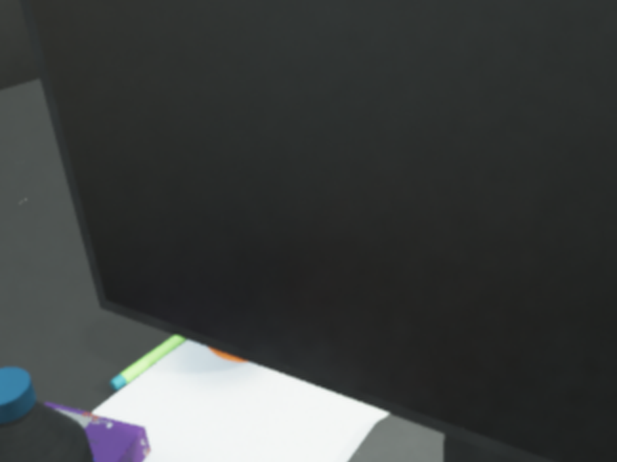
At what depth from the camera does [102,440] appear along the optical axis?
0.64m

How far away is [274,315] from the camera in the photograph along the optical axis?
54.9cm

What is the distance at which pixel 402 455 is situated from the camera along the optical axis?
0.62 m

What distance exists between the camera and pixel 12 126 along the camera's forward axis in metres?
1.16
